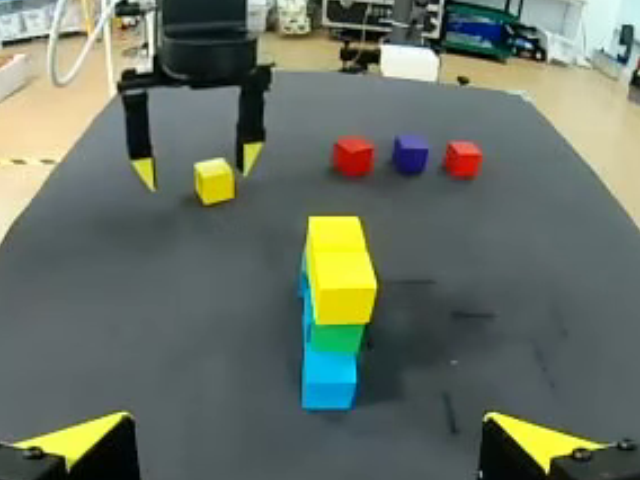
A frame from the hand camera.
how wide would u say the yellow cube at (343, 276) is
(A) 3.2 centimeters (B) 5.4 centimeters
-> A
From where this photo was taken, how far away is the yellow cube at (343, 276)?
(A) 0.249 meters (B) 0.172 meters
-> A
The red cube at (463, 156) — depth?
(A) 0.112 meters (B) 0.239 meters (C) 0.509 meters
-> C
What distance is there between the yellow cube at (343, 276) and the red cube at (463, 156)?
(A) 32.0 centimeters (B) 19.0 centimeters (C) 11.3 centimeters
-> A
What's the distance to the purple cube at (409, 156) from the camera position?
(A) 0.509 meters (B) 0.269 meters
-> A
